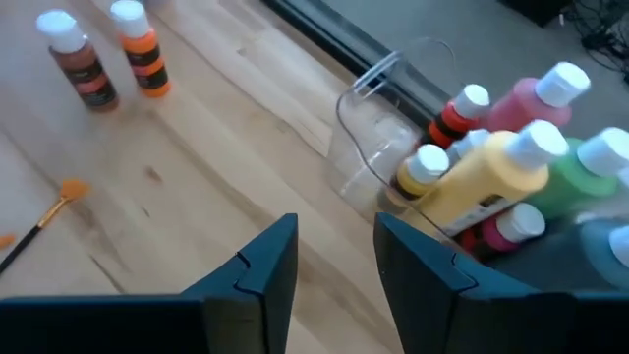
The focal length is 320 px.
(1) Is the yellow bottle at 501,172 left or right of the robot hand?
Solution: Right
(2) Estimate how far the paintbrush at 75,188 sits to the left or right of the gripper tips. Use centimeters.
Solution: 23.5 centimeters to the left
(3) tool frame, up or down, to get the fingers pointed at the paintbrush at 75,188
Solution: Down
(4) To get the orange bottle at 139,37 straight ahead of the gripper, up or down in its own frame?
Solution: Up
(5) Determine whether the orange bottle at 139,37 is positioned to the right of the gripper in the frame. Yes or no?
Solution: No
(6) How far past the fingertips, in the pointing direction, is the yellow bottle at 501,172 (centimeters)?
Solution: 10.8 centimeters
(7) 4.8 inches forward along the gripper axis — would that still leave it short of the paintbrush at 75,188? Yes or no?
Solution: Yes
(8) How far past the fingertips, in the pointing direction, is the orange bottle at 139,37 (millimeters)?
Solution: 227 millimeters
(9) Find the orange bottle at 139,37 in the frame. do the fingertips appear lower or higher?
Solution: Lower
